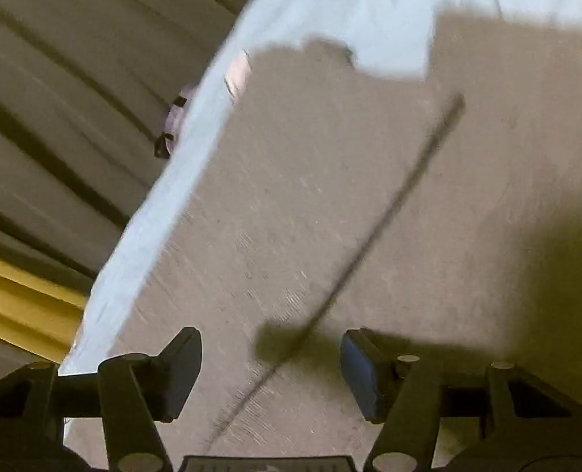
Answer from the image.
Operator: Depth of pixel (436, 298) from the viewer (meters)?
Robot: 0.143 m
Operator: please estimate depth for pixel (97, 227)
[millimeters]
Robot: 1042 mm
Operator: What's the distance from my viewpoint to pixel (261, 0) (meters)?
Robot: 0.381 m
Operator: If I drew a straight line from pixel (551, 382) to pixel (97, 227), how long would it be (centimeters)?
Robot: 110.2 cm
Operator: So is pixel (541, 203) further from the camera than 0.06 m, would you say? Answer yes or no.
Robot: yes
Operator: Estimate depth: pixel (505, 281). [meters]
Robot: 0.127 m
